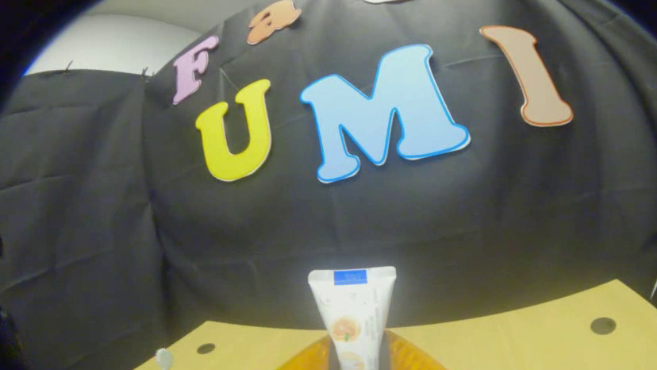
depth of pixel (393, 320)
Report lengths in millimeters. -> 519 millimeters or so.
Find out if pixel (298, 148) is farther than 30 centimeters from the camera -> yes
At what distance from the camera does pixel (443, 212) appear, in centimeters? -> The camera is 49.9 centimeters from pixel (443, 212).
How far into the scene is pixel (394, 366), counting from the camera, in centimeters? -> 8.0 centimeters from the camera.
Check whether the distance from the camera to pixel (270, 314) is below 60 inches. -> yes
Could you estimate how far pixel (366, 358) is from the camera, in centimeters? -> Around 9.6 centimeters.
